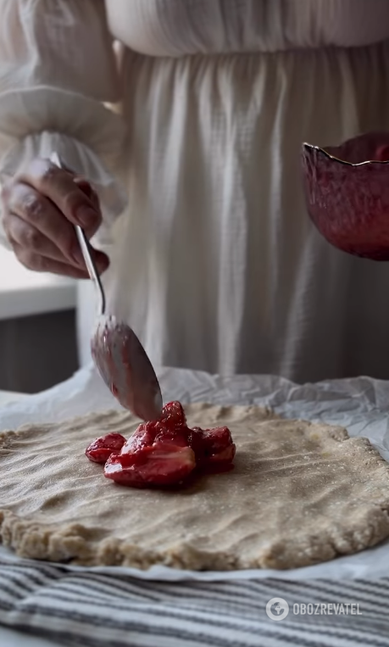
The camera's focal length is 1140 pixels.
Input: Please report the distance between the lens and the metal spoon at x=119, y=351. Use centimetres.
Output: 71.9 cm
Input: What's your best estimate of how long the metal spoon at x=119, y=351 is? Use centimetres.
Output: 17.5 cm
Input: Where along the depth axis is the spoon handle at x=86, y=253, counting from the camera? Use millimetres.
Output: 794 mm
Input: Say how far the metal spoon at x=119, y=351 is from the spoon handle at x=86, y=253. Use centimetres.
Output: 10.4 cm
